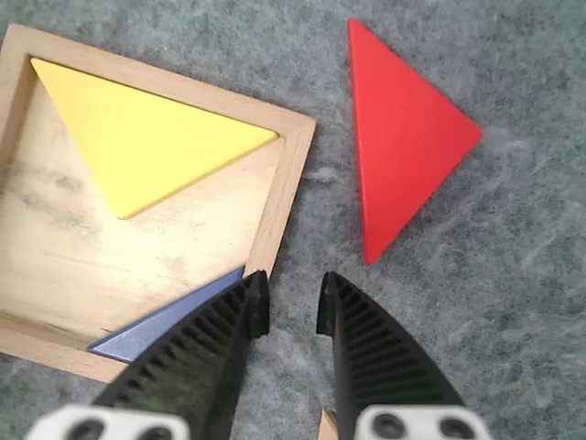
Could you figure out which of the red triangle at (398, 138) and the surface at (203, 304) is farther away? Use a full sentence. Of the two, the red triangle at (398, 138) and the surface at (203, 304), the farther is the red triangle at (398, 138).
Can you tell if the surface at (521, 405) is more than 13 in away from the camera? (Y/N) N
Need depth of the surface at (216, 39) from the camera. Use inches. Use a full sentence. From where the picture was taken, the surface at (216, 39) is about 6.7 in away.
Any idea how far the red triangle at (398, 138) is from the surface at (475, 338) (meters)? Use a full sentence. The distance from the red triangle at (398, 138) to the surface at (475, 338) is 0.087 m.
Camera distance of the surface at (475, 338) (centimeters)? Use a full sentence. Seen from the camera, the surface at (475, 338) lies at a depth of 17.1 cm.
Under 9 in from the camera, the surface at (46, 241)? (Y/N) Y
